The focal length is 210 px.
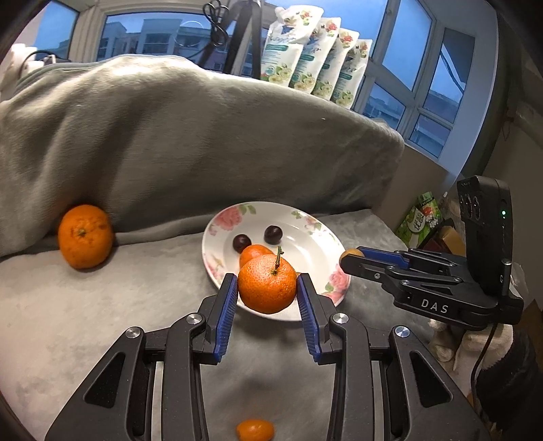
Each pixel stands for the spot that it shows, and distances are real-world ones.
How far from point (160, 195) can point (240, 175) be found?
100mm

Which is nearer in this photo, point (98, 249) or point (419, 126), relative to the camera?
point (98, 249)

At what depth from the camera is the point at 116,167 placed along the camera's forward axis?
172 millimetres

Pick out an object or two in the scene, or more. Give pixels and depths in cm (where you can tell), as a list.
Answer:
- floral plate [305, 251]: 27.8 cm
- grey blanket-covered backrest [203, 136]: 18.8 cm
- small orange fruit [254, 430]
- stemmed mandarin [267, 284]: 11.0 cm
- large orange [85, 236]

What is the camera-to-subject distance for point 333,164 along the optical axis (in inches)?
12.27

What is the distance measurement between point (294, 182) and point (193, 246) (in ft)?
0.557

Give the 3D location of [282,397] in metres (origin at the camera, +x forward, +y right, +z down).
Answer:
(0.135, 0.013, 0.149)

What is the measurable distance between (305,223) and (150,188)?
0.693ft

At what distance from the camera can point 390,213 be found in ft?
1.933

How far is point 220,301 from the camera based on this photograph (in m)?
0.092

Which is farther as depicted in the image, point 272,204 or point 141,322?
point 272,204

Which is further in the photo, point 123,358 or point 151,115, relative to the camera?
point 151,115

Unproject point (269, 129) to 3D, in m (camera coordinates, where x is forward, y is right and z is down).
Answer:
(0.223, 0.003, -0.111)

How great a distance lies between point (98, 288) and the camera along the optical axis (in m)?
0.158

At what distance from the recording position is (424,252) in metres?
0.179

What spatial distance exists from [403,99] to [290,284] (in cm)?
195.4

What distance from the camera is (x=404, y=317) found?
22.7cm

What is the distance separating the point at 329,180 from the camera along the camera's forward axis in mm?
332
